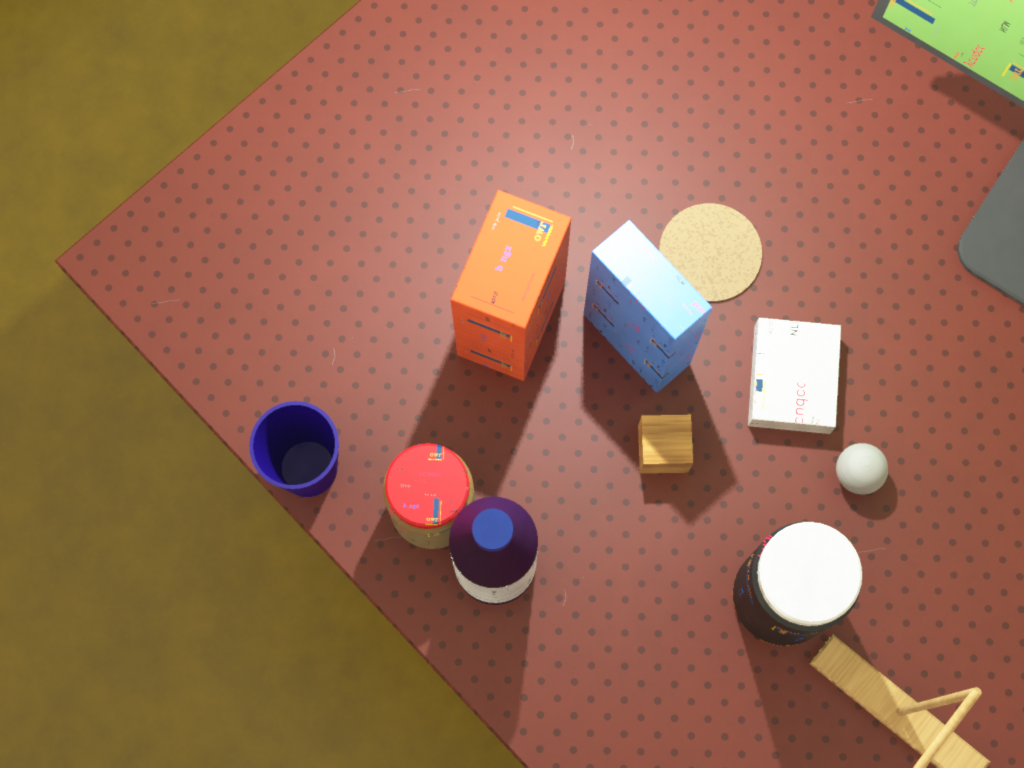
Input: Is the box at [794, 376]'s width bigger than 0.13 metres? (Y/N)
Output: N
